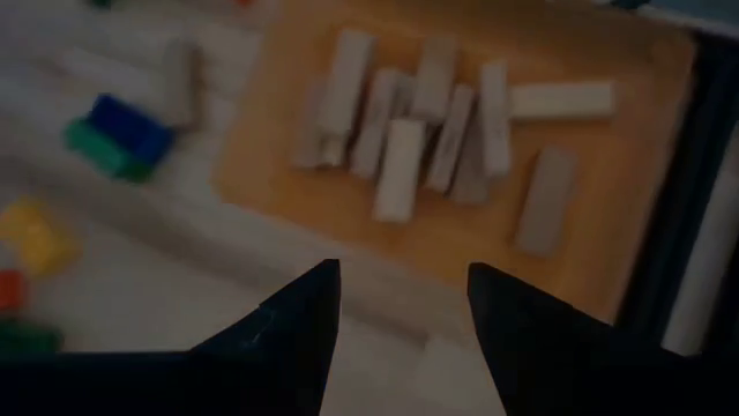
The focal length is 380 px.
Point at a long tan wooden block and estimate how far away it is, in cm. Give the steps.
Pixel: (543, 217)
Endpoints: (534, 254), (559, 149)
Size in pixels = sqrt((559 - 534)**2 + (254 - 149)**2) = 108 px
Actual size ~ 7.6 cm
Depth = focal length * actual size / size in pixels = 380 * 7.6 / 108 = 26.7 cm
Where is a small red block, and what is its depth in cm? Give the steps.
Pixel: (12, 279)
Endpoints: (12, 270), (12, 309)
Size in pixels = 309 - 270 = 39 px
Actual size ~ 3.3 cm
Depth = focal length * actual size / size in pixels = 380 * 3.3 / 39 = 32.2 cm
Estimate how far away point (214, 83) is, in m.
0.324
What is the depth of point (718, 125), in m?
0.241
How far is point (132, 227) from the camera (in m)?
0.320
